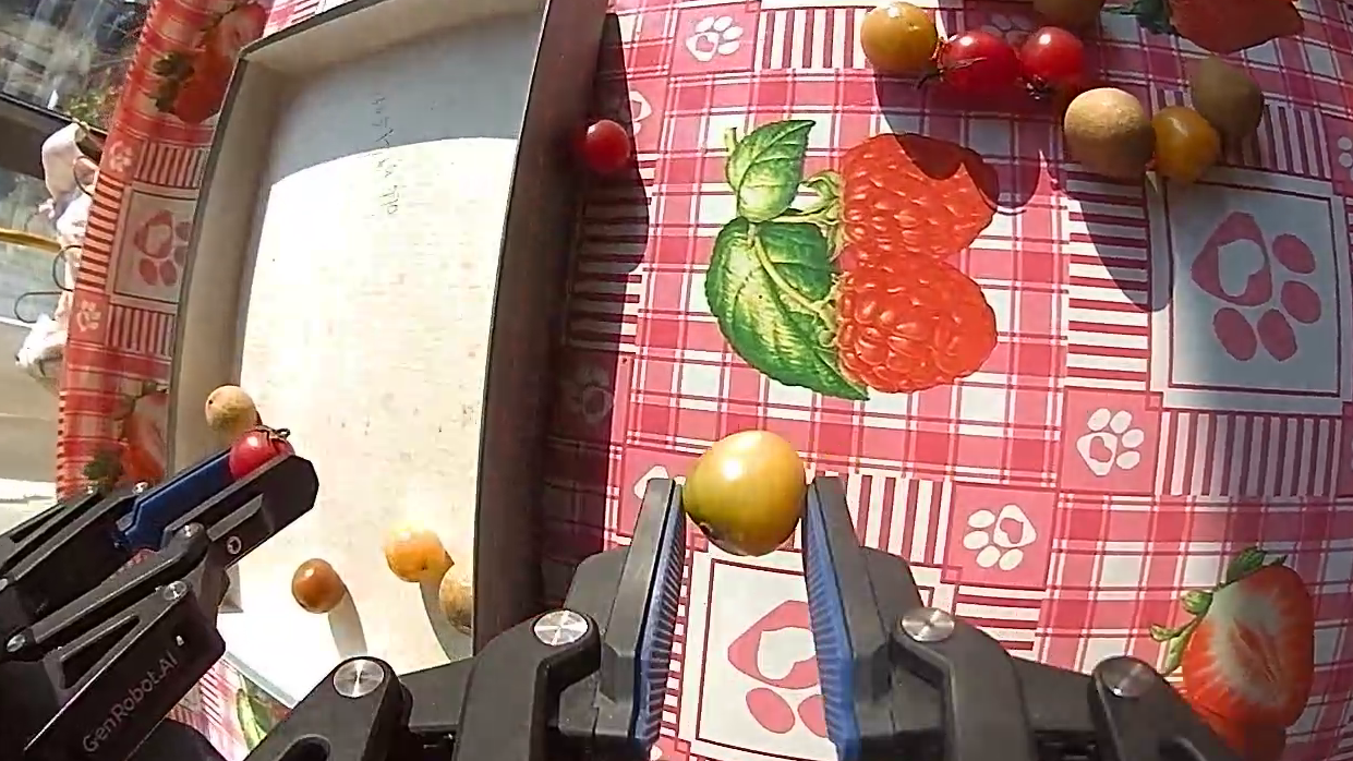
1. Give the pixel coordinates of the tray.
(528, 264)
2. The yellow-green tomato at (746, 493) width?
Approx. 0.8 inches.
